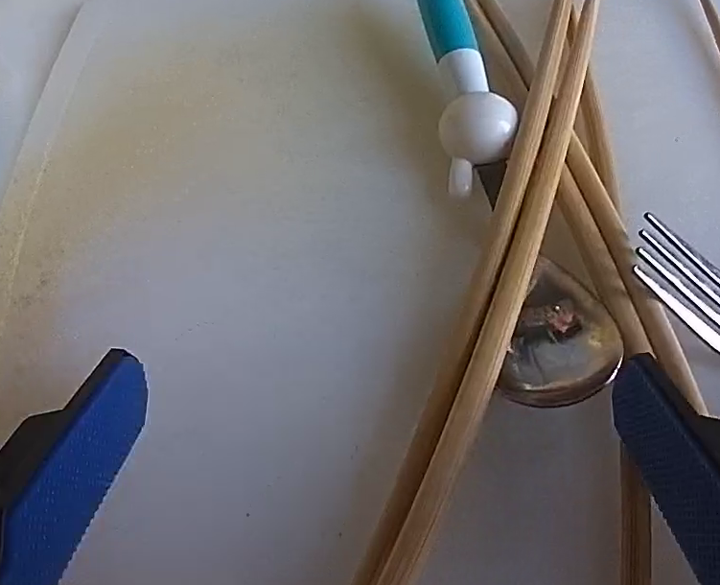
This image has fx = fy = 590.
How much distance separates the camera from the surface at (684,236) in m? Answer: The scene depth at the surface at (684,236) is 0.152 m.
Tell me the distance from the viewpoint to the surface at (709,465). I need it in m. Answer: The range from the camera to the surface at (709,465) is 0.074 m.
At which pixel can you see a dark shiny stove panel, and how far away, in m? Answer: The camera can't see the dark shiny stove panel from here.
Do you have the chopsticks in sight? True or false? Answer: true
